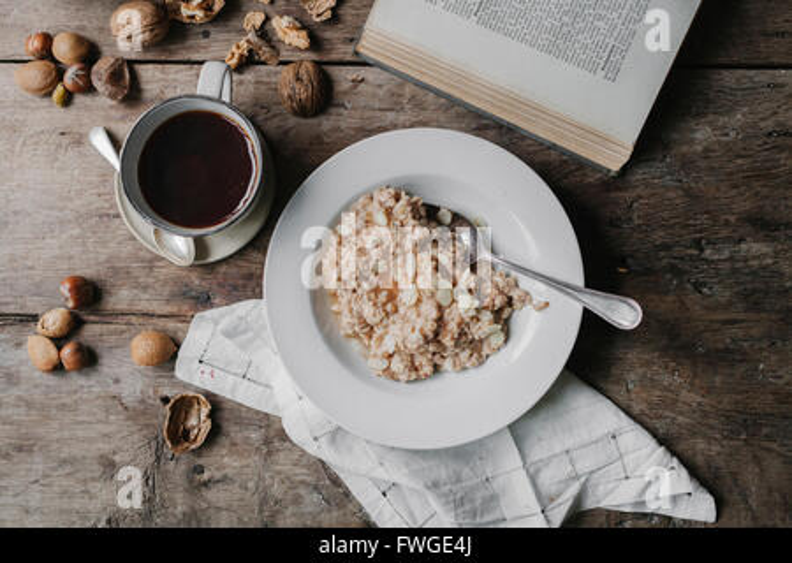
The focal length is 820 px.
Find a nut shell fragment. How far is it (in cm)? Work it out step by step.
Position in the image: (187, 423)
Edge pixels: (176, 454), (196, 393)
Span in pixels = √((196 − 176)² + (454 − 393)²) = 64 px
True span ≈ 4.9 cm
Depth = focal length × true span / span in pixels = 820 × 4.9 / 64 = 62.8 cm
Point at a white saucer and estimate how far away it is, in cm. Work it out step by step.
Position in the image: (210, 241)
Edge pixels: (124, 222), (263, 226)
Span in pixels = √((263 − 124)² + (226 − 222)²) = 139 px
True span ≈ 10.2 cm
Depth = focal length × true span / span in pixels = 820 × 10.2 / 139 = 60.2 cm
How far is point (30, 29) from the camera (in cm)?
63.2
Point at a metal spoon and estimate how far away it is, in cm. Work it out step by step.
Position in the image: (576, 292)
Edge pixels: (425, 204), (639, 322)
Span in pixels = √((639 − 425)² + (322 − 204)²) = 244 px
True span ≈ 16.8 cm
Depth = focal length × true span / span in pixels = 820 × 16.8 / 244 = 56.5 cm
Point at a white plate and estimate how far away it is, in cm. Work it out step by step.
Position in the image: (514, 238)
Edge pixels: (381, 442), (472, 136)
Span in pixels = √((472 − 381)² + (442 − 136)²) = 319 px
True span ≈ 22.5 cm
Depth = focal length × true span / span in pixels = 820 × 22.5 / 319 = 57.8 cm
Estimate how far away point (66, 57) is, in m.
0.619
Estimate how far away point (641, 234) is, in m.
0.619
